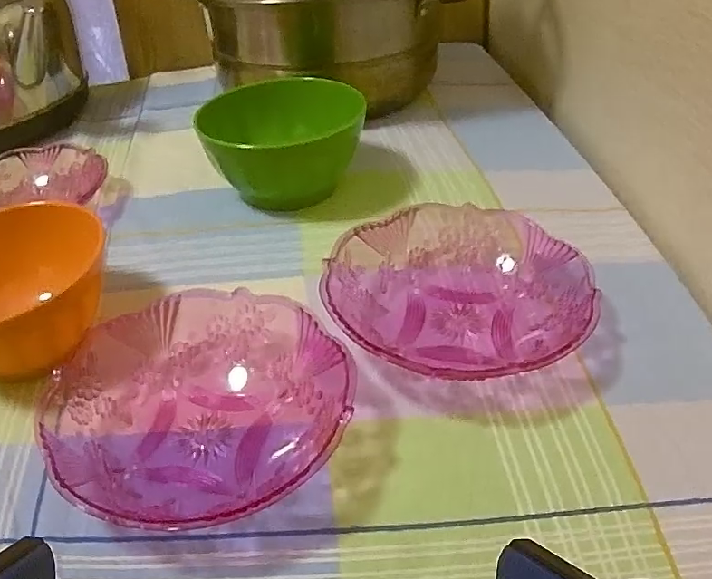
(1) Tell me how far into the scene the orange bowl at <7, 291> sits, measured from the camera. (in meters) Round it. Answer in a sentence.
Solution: The orange bowl at <7, 291> sits about 0.47m away.
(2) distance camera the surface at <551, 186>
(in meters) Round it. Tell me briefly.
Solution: 0.60m, roughly.
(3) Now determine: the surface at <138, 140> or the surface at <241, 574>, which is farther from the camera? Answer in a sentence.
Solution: The surface at <138, 140>, it's more distant.
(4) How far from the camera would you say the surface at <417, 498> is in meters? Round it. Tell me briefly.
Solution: Depth: 0.35m.
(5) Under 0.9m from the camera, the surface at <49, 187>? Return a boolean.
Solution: True
